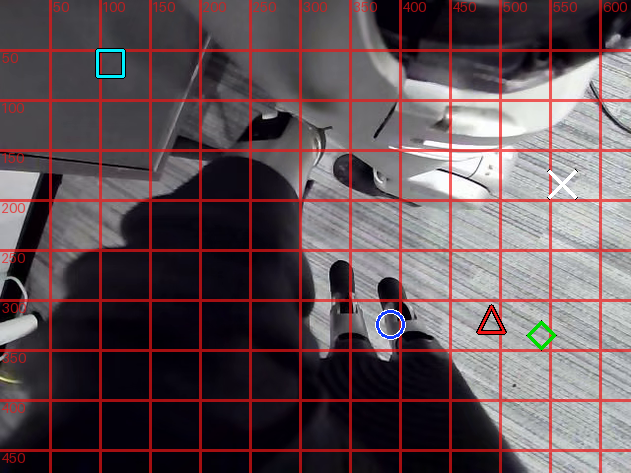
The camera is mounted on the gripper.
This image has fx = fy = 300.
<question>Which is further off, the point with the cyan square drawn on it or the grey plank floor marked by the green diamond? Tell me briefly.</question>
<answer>My answer is the grey plank floor marked by the green diamond.</answer>
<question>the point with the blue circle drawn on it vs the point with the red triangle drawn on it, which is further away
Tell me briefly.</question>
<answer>It would be the point with the red triangle drawn on it.</answer>
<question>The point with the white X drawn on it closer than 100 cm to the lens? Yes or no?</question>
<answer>Yes</answer>
